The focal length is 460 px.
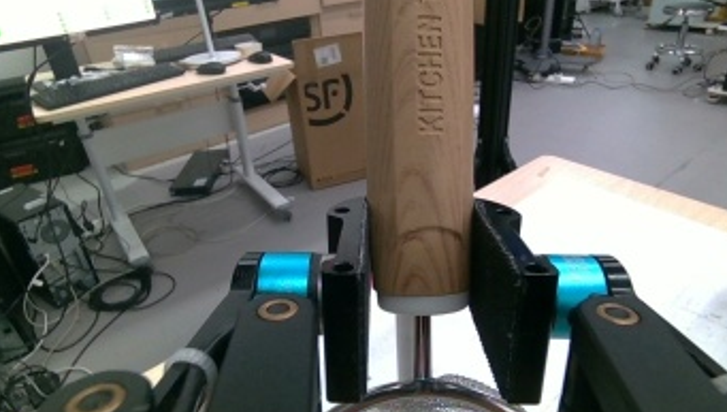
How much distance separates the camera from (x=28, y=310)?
4.754ft

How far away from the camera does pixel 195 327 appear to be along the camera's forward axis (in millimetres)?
1462

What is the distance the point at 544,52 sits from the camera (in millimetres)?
3742

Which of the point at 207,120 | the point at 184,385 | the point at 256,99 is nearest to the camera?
the point at 184,385

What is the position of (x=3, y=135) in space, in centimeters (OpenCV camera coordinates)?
(-179.3, -34.9, 234.3)

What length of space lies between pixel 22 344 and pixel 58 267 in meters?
0.250

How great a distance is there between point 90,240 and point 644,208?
1924mm

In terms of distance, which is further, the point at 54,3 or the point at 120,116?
the point at 120,116

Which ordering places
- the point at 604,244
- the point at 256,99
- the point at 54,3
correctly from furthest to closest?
the point at 256,99
the point at 54,3
the point at 604,244

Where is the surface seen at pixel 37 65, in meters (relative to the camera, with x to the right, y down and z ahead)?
(-1.086, -0.468, 1.569)

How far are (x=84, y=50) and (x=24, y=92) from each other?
2.306 feet

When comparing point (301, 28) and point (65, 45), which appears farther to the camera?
point (301, 28)

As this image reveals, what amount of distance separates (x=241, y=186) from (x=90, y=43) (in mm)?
849

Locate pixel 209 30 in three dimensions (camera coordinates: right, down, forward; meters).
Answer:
(-0.578, -0.659, 1.770)

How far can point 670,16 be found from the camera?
4649 millimetres

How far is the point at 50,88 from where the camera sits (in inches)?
56.63

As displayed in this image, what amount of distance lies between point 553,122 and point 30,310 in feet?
8.962

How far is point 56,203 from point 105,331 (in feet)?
1.405

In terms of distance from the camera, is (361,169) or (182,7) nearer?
(182,7)

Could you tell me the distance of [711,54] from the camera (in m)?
3.657

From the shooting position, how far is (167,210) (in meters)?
2.122

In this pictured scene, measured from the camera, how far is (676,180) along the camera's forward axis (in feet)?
6.930

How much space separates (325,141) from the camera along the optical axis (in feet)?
6.937
